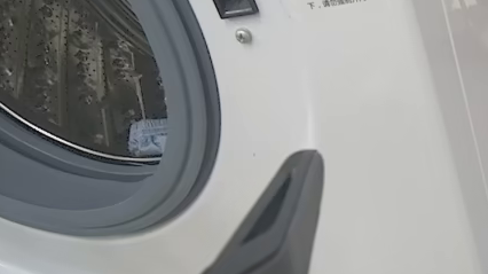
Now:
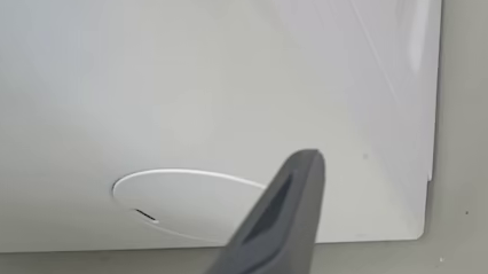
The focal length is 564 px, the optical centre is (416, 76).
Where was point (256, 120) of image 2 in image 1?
out of view
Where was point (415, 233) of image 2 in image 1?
out of view
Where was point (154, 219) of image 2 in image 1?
out of view
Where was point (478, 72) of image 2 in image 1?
out of view
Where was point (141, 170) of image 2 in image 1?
out of view
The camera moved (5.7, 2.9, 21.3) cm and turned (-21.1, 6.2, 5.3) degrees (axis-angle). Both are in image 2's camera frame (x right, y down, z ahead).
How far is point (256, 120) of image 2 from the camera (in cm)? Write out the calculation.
In image 1: out of view, so can't triangulate
Depth by eye ~ 22.2 cm
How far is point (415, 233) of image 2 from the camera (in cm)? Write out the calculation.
In image 1: out of view, so can't triangulate
Depth by eye ~ 31.9 cm
